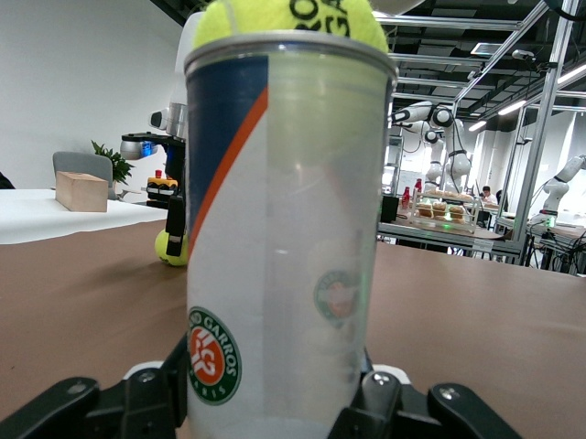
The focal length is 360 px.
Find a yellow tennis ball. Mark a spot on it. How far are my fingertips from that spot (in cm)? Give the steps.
Where the fingertips would meet: at (273, 357), depth ~ 16.4 cm
Yellow tennis ball: at (349, 18), depth ~ 9.1 cm
Ahead = object depth - fingertip depth = 9.1 - 16.4 = -7.3 cm
Right of the fingertips ~ 2.4 cm
Down from the fingertips ~ -11.5 cm
Straight-line distance = sqrt(ahead**2 + right**2 + down**2) = sqrt((-7.3)**2 + 2.4**2 + (-11.5)**2) = 13.8 cm
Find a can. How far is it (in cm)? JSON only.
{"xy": [287, 105], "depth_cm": 9.1}
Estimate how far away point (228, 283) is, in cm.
10.1
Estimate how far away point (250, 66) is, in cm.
9.0
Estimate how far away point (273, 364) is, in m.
0.102
